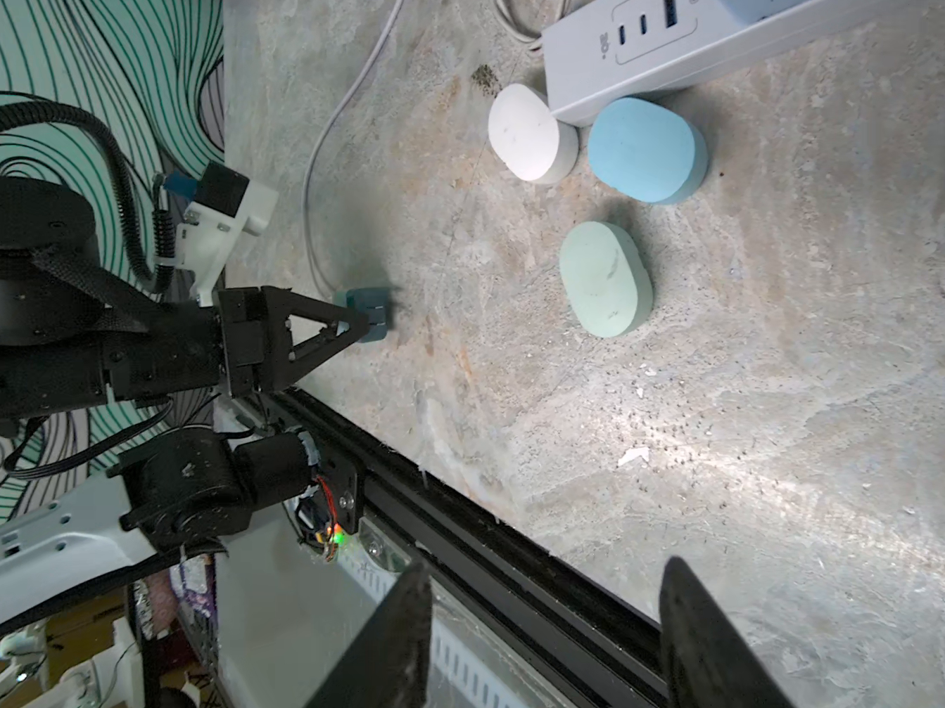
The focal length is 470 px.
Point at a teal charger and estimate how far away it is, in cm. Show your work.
Position in the image: (647, 151)
Edges: (591, 127), (703, 177)
Span in the image = √((703 - 591)² + (177 - 127)²) = 123 px
Physical span ≈ 6.0 cm
Distance = focal length · physical span / span in the image = 470 · 6.0 / 123 = 22.9 cm
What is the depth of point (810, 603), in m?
0.219
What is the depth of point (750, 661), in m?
0.069
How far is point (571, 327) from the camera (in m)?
0.290
